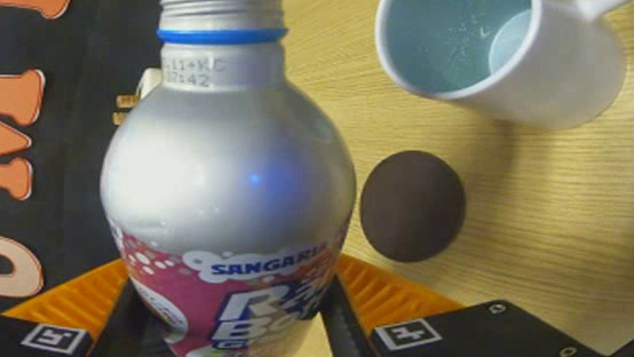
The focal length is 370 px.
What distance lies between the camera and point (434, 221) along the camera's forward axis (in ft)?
0.64

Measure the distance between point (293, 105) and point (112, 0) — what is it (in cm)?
61.9

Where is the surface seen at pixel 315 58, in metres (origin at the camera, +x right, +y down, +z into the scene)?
(0.002, -0.112, 0.295)

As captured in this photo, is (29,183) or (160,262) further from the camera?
(29,183)

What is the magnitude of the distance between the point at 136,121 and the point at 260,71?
3.2cm

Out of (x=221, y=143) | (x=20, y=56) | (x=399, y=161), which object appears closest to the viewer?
(x=221, y=143)

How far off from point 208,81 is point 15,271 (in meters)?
0.74

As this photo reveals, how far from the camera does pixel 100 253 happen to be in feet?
2.02

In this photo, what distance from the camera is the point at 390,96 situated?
0.728 feet

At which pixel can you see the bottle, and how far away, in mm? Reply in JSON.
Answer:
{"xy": [229, 156], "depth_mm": 76}

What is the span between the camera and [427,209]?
0.654 feet

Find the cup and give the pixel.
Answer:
(492, 34)

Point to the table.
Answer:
(623, 213)

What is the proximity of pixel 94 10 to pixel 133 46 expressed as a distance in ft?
0.34

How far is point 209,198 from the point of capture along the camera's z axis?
74 mm

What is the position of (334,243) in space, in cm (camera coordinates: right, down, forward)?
(0.5, 2.0, 10.0)

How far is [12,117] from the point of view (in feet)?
1.53

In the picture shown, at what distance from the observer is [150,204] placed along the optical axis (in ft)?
0.24

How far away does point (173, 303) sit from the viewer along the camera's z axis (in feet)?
0.31

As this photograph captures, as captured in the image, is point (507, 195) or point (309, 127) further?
point (507, 195)
